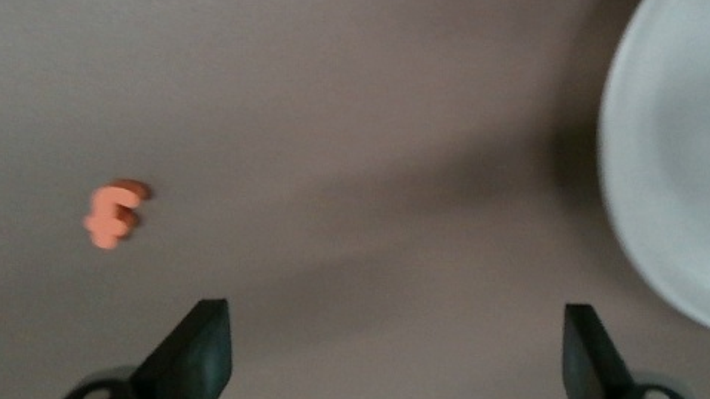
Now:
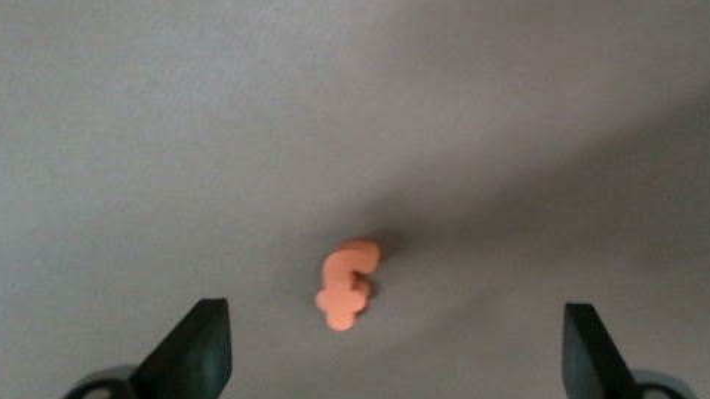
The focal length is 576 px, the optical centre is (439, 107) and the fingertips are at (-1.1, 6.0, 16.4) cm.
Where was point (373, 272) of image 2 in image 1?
[138, 208]
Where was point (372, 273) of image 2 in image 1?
[137, 208]
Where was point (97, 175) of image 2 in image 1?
out of view
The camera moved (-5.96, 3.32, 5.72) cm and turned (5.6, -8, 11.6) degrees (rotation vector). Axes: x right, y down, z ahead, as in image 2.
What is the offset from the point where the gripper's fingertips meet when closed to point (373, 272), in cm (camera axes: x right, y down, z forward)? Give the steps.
Same point in image 1: (138, 208)
Lens distortion: small
Without the rotation = (138, 208) rotated by (-5.6, 8, -11.6) degrees = (258, 309)
Disparity in x = 258 − 373 = -115 px
Pixels from centre = 258 − 439 = -181 px
Depth = (focal length × move right − pixels from centre × move ahead) ÷ disparity = (576 × (-5.96) − (-181) × 5.72) ÷ (-115) = (-3432.96 − (-1035.32)) ÷ (-115) = -2397.64 ÷ (-115) = 20.8 cm
Right of the camera = (x − centre x) × depth ÷ focal length = (373 − 439) × 20.8 ÷ 576 = -2.4 cm
Down from the camera = (y − centre y) × depth ÷ focal length = (272 − 107) × 20.8 ÷ 576 = 6.0 cm
From the fingertips = (right, down, depth) − fingertips = (-2.4, 6.0, 20.8) − (-1.1, 6.0, 16.4) = (-1.3, 0.0, 4.4) cm
Between the fingers? no
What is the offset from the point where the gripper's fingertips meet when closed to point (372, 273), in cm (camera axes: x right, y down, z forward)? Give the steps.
Same point in image 1: (137, 208)
Lens distortion: small
Without the rotation = (137, 208) rotated by (-5.6, 8, -11.6) degrees = (257, 309)
Disparity in x = 257 − 372 = -115 px
Pixels from centre = 257 − 439 = -182 px
Depth = (focal length × move right − pixels from centre × move ahead) ÷ disparity = (576 × (-5.96) − (-182) × 5.72) ÷ (-115) = (-3432.96 − (-1041.04)) ÷ (-115) = -2391.92 ÷ (-115) = 20.8 cm
Right of the camera = (x − centre x) × depth ÷ focal length = (372 − 439) × 20.8 ÷ 576 = -2.4 cm
Down from the camera = (y − centre y) × depth ÷ focal length = (273 − 107) × 20.8 ÷ 576 = 6.0 cm
From the fingertips = (right, down, depth) − fingertips = (-2.4, 6.0, 20.8) − (-1.1, 6.0, 16.4) = (-1.3, 0.0, 4.4) cm
Between the fingers? no
